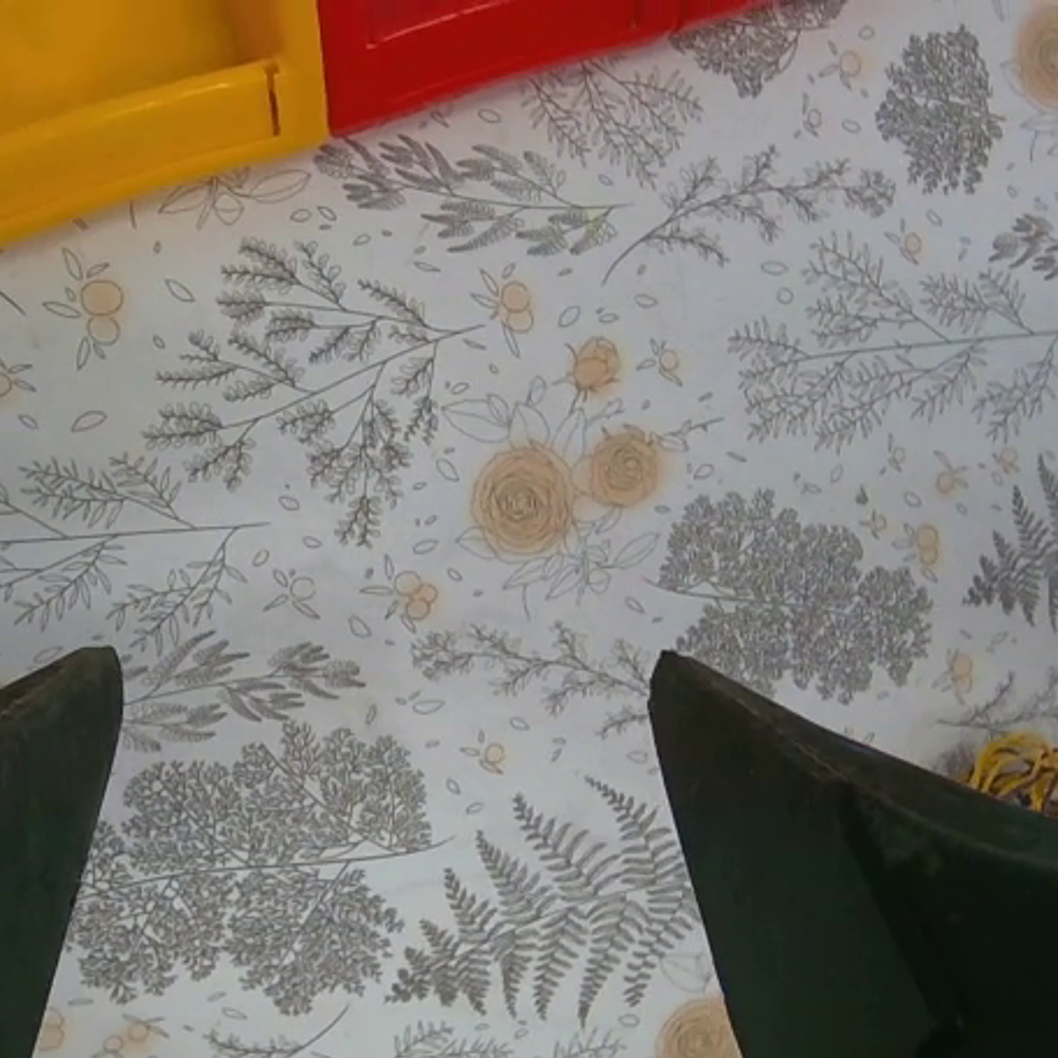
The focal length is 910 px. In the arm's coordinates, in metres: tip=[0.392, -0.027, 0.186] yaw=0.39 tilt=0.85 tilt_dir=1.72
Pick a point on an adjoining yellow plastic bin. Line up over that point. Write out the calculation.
Adjoining yellow plastic bin: at (8, 138)
Going straight down, the gripper lands at: (260, 591)
Gap right in the picture ≈ -0.073 m
Gap up in the picture ≈ 0.125 m
Picture right, in the arm's axes = (cos(yaw), sin(yaw)) = (cos(0.39), sin(0.39)) = (0.925, 0.380)
Picture up, in the arm's axes = (-sin(yaw), cos(yaw)) = (-0.380, 0.925)
Move = gap right · picture right + gap up · picture up = -0.073 · (0.925, 0.380) + 0.125 · (-0.380, 0.925) = (-0.115, 0.088) m
New position = tip + move = (0.392, -0.027) + (-0.115, 0.088) = (0.277, 0.061) m
Distance to move = √((-0.115)² + 0.088²) = 0.145 m
Lined up already (within 0.02 m)? 0.145 ≥ 0.02, so no
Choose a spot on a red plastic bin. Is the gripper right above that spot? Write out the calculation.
Red plastic bin: at (400, 56)
Going straight down, the gripper lands at: (260, 591)
Gap right in the picture ≈ 0.034 m
Gap up in the picture ≈ 0.158 m
Picture right, in the arm's axes = (cos(yaw), sin(yaw)) = (cos(0.39), sin(0.39)) = (0.925, 0.380)
Picture up, in the arm's axes = (-sin(yaw), cos(yaw)) = (-0.380, 0.925)
Move = gap right · picture right + gap up · picture up = 0.034 · (0.925, 0.380) + 0.158 · (-0.380, 0.925) = (-0.029, 0.159) m
New position = tip + move = (0.392, -0.027) + (-0.029, 0.159) = (0.363, 0.132) m
Distance to move = √((-0.029)² + 0.159²) = 0.162 m
Lined up (within 0.02 m)? 0.162 ≥ 0.02, so no
